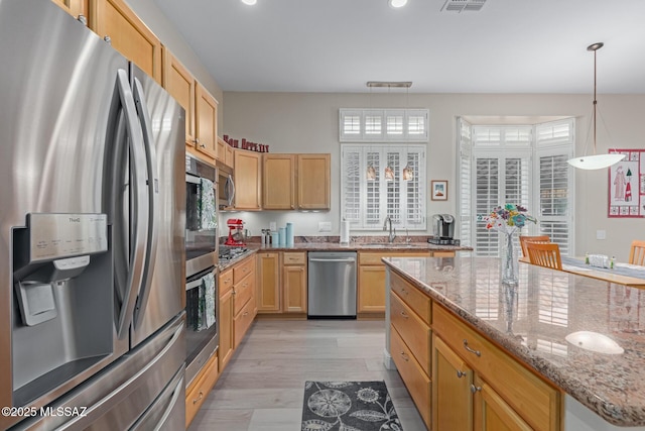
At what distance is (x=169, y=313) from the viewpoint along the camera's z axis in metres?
1.30

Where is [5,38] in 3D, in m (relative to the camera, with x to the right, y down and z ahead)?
(-0.61, -0.34, 0.60)

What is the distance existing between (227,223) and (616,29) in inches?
184

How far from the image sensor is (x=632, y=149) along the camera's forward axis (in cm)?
448

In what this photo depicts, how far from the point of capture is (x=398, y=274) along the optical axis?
225 centimetres

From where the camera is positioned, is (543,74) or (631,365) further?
(543,74)

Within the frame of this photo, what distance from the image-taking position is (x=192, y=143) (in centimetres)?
204

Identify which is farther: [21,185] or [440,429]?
[440,429]

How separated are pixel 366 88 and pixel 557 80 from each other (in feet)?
8.17

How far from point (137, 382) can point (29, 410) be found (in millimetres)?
397

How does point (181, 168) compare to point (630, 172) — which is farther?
point (630, 172)

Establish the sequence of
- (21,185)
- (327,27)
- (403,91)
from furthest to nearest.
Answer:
(403,91) → (327,27) → (21,185)

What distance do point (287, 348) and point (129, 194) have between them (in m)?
2.49

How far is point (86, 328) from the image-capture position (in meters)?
0.86

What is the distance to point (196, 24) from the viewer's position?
2.91 metres

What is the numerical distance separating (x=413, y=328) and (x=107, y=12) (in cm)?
221

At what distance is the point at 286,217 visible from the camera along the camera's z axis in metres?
4.51

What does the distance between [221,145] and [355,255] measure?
2018 millimetres

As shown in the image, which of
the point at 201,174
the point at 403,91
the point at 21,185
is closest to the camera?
the point at 21,185

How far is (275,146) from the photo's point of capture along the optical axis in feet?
14.8

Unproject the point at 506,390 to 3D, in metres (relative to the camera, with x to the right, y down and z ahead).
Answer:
(0.59, 0.56, 0.99)

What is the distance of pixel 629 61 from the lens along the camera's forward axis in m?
3.56

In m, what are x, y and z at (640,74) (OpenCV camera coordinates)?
(3.99, -1.77, 3.88)
